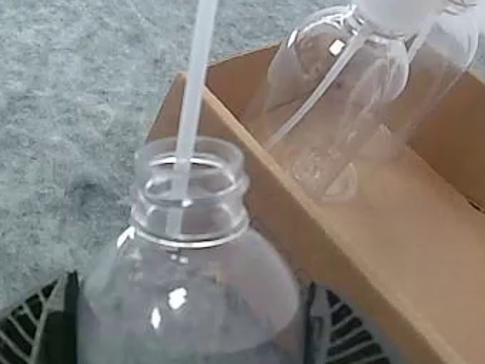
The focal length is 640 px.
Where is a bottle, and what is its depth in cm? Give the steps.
Position in the image: (191, 307)
Endpoints: (79, 321), (303, 321)
Apparent span = 303 - 79 = 224 px
True span: about 4.1 cm
Distance = focal length * true span / apparent span = 640 * 4.1 / 224 = 11.7 cm
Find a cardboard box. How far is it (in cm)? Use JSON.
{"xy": [464, 246], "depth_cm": 30.6}
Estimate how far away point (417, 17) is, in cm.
18.6
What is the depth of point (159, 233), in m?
0.116
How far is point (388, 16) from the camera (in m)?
0.187
